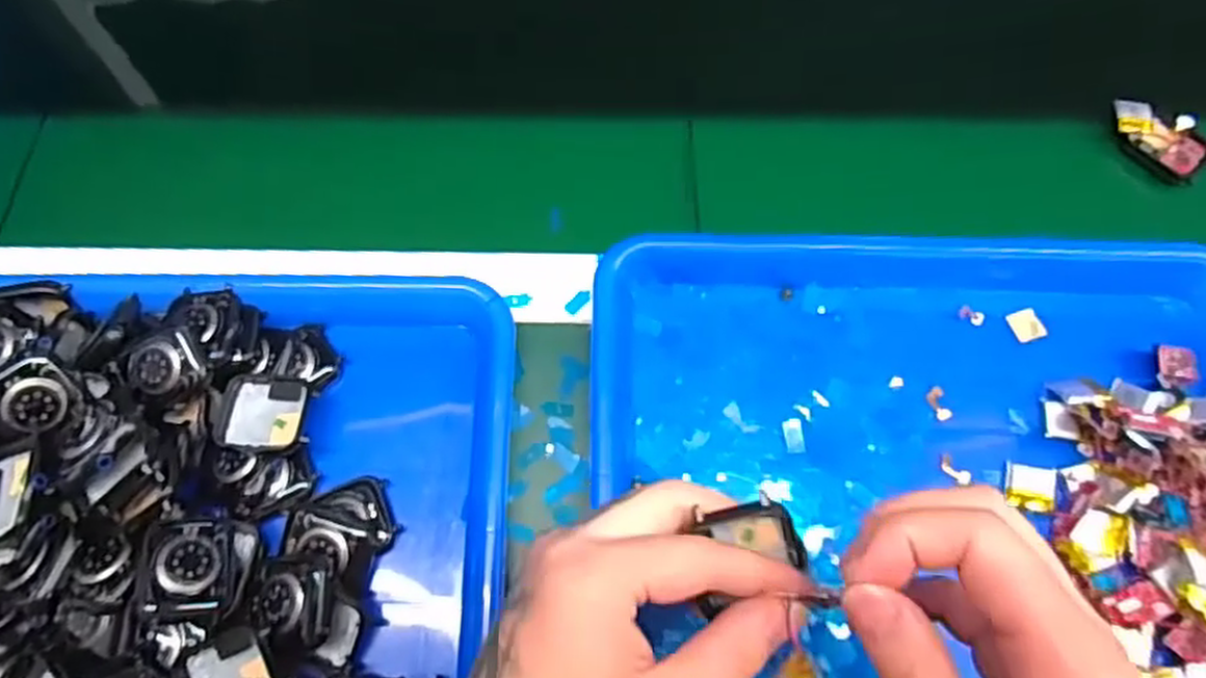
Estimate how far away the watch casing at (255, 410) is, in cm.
36.8
